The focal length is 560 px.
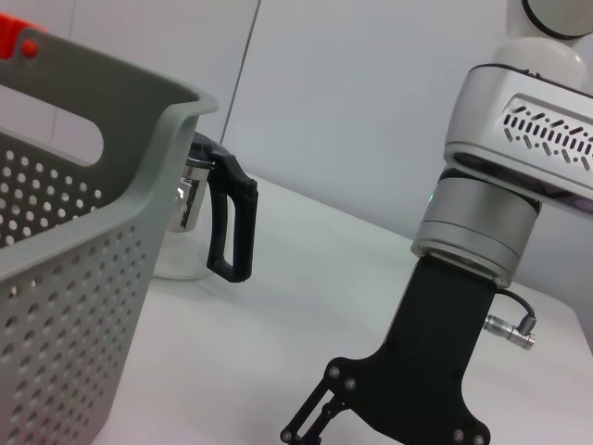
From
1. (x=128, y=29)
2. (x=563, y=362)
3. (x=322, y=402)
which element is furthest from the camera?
(x=128, y=29)

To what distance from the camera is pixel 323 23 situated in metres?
0.829

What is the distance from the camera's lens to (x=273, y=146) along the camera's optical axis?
90.1 cm

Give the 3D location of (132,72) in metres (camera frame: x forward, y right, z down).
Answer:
(0.296, -0.082, -0.080)

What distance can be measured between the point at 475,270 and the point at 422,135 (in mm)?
570

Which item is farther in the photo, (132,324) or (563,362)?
(563,362)

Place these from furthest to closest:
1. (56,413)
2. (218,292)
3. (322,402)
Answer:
(218,292)
(322,402)
(56,413)

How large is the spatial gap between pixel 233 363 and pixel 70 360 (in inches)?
8.13

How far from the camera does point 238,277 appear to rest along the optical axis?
0.490m

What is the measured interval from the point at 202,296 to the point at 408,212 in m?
0.462

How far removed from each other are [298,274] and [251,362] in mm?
191

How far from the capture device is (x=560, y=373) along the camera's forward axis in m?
0.587

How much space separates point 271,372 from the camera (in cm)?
42.3

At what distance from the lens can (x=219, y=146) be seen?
0.517 meters

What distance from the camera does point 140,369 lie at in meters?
0.380

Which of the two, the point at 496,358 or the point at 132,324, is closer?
the point at 132,324

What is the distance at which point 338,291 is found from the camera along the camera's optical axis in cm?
59.7

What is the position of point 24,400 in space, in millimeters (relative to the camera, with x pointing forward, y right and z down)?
(197, -92, 60)

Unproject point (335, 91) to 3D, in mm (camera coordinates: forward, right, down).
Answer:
(851, 68, -203)

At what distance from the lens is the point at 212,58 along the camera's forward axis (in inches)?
33.18

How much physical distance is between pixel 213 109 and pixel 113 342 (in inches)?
4.66

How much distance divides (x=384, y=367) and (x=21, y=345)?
181 mm

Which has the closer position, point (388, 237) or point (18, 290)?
point (18, 290)
